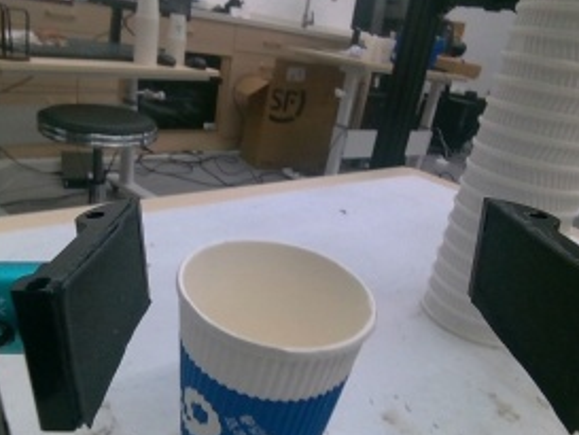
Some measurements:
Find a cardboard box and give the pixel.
(287, 111)

